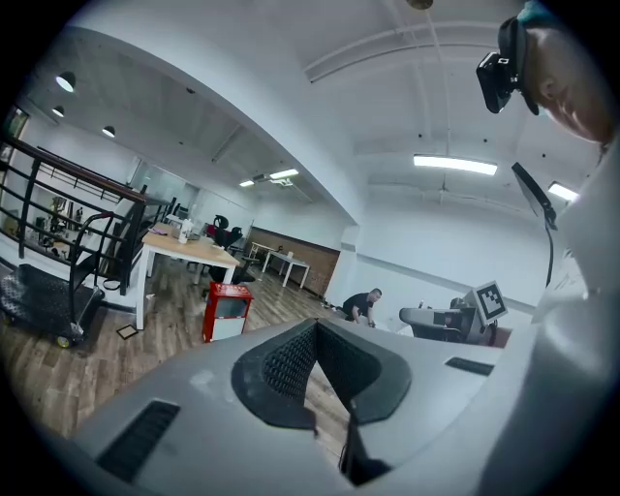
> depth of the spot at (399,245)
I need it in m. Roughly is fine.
About 2.96 m.
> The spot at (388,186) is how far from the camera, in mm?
About 3203 mm.
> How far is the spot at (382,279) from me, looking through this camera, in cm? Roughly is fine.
About 311 cm.
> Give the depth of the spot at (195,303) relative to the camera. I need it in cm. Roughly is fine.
About 144 cm.
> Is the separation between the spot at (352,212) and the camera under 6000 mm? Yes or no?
Yes.
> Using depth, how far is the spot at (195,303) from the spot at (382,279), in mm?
About 3431 mm.
